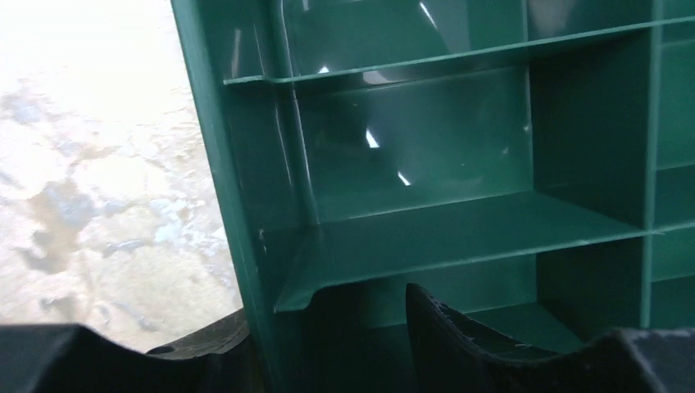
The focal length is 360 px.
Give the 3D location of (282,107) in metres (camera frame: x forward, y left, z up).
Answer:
(0.145, 0.029, 0.038)

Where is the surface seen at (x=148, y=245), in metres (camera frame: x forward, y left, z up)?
(0.171, 0.099, -0.021)

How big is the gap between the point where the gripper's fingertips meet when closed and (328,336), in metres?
0.05

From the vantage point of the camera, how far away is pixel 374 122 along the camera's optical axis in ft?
0.54

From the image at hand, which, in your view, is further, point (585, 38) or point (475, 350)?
point (585, 38)

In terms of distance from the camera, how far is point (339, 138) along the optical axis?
0.16 metres

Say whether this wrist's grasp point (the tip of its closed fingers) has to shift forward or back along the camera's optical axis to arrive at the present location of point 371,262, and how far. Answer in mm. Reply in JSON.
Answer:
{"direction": "back", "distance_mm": 24}

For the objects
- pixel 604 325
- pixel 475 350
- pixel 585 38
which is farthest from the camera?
pixel 604 325

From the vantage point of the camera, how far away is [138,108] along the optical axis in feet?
0.52

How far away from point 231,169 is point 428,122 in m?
0.10

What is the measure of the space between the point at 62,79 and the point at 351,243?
144 mm

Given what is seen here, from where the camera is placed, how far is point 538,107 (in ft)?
0.52

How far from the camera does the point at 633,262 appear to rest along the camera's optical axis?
125 millimetres

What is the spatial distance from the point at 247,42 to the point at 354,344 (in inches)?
5.59

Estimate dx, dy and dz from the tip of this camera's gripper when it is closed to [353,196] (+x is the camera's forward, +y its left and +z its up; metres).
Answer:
(0.024, -0.002, 0.038)

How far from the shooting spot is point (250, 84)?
0.10 metres

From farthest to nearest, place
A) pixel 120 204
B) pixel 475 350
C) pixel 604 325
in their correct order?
1. pixel 120 204
2. pixel 604 325
3. pixel 475 350

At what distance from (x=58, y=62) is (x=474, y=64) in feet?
0.57

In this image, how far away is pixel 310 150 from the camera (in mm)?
164

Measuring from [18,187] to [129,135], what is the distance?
5.8 centimetres

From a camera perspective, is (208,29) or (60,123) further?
(60,123)

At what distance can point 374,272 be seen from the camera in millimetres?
116

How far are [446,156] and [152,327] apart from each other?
0.17 metres

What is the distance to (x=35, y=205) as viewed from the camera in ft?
0.54

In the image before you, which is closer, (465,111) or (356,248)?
(356,248)

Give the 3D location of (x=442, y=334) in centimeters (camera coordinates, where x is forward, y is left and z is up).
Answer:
(8.5, -2.1, -3.2)

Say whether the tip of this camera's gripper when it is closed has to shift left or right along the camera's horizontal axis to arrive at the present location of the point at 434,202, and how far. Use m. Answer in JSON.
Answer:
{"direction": "right", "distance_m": 0.041}
